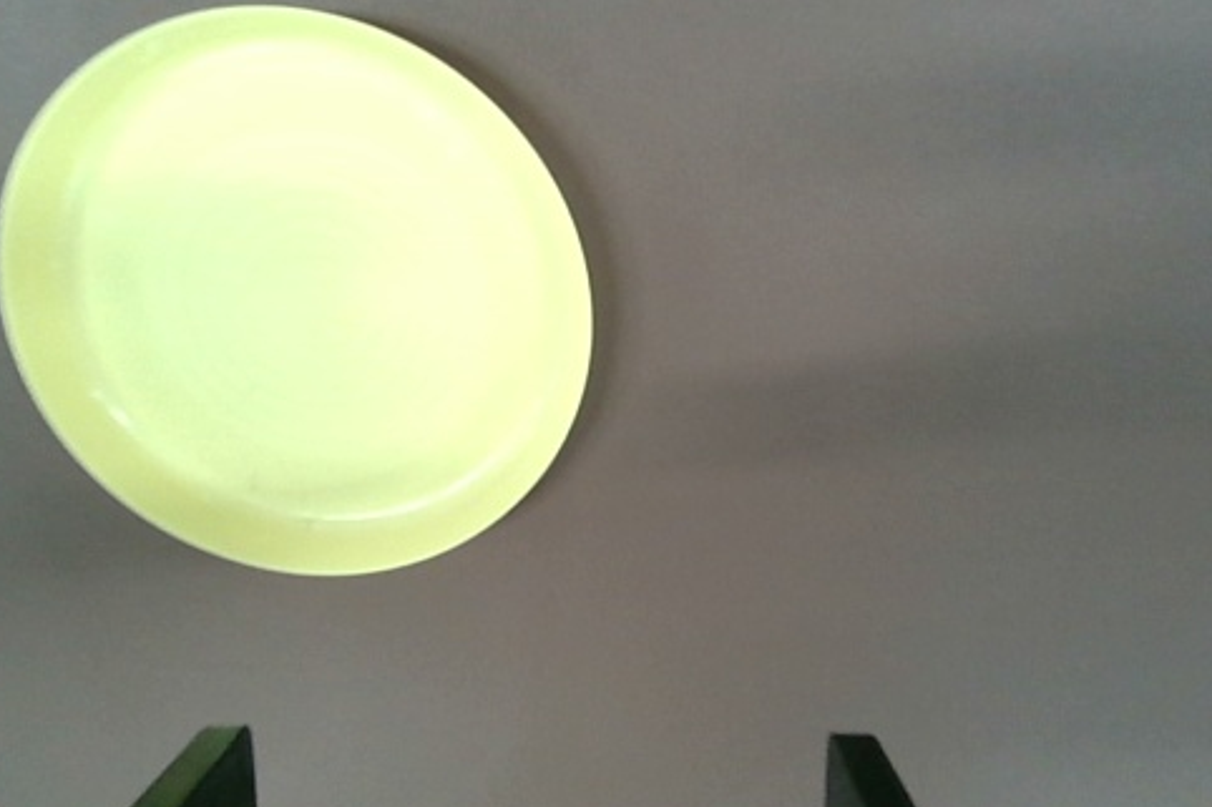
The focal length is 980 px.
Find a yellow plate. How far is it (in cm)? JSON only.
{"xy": [292, 267], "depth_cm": 31.3}
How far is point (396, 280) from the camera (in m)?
0.314
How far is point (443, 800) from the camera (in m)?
0.398
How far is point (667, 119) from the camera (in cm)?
30.0
